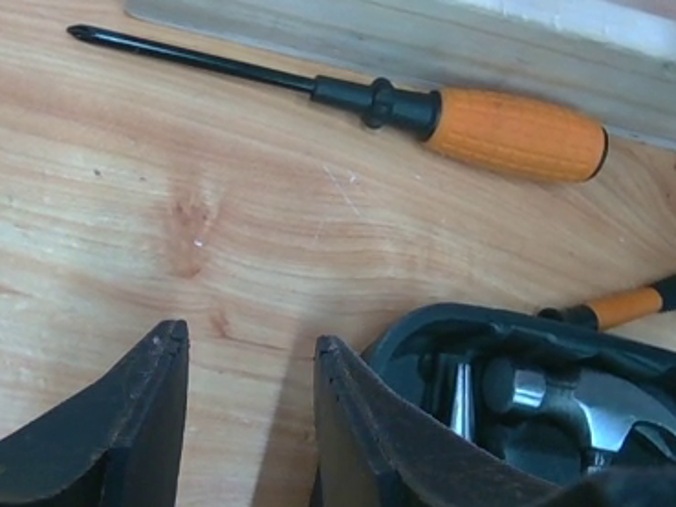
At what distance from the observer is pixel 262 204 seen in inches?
9.18

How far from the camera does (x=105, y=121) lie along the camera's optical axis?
0.22 m

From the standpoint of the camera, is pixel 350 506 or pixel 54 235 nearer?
pixel 350 506

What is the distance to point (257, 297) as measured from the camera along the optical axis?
226 millimetres

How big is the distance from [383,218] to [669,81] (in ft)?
0.35

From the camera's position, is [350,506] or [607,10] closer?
[350,506]

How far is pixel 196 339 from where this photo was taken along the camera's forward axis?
0.706 feet

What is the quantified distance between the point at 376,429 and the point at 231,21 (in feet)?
0.56

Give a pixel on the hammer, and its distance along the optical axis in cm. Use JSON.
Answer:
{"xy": [590, 407], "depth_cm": 23.3}

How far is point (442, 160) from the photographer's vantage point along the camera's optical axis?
0.865 feet

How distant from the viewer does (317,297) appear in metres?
0.23

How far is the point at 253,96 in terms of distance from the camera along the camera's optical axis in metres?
0.24

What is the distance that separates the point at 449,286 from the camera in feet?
0.83

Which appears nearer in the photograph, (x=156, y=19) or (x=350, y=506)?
(x=350, y=506)

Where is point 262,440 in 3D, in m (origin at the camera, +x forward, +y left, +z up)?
(0.216, 0.023, -0.057)

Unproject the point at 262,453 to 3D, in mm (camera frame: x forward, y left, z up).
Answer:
(215, 23, -61)

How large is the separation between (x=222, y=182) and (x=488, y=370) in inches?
4.04

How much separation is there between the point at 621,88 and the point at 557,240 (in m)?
0.06
